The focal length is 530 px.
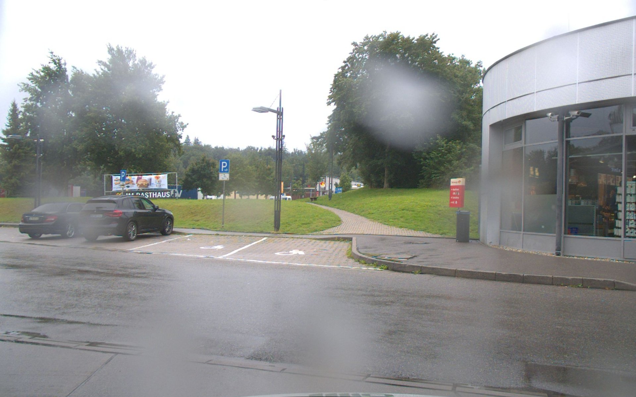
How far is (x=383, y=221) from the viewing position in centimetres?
2560

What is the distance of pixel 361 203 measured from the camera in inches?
1445

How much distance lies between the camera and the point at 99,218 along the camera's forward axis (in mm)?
19358

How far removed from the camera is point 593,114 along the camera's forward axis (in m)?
13.8

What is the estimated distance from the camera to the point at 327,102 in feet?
152

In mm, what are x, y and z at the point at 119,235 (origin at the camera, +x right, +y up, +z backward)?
(-7461, -1408, -19572)

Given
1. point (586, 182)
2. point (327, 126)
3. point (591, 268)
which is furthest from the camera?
point (327, 126)

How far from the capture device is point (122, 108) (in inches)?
2042

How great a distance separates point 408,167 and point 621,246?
36.7 metres

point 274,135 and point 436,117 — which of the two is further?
point 436,117

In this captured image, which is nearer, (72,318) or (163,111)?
(72,318)

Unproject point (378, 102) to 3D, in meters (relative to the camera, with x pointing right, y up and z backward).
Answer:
(4.69, 7.58, -45.66)

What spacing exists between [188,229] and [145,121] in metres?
30.2

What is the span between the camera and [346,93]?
43080mm

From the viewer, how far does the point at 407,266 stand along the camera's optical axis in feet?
37.9

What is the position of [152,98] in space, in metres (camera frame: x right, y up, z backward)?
(-16.25, 8.79, -50.82)

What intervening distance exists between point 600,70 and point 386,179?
33.2 metres

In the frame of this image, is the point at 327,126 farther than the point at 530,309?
Yes

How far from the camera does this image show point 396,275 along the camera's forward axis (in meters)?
10.8

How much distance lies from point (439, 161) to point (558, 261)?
97.3 feet

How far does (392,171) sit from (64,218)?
3283cm

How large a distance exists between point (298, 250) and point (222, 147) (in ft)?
34.7

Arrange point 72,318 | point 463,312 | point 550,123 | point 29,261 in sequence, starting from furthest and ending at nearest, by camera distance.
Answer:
1. point 29,261
2. point 550,123
3. point 463,312
4. point 72,318
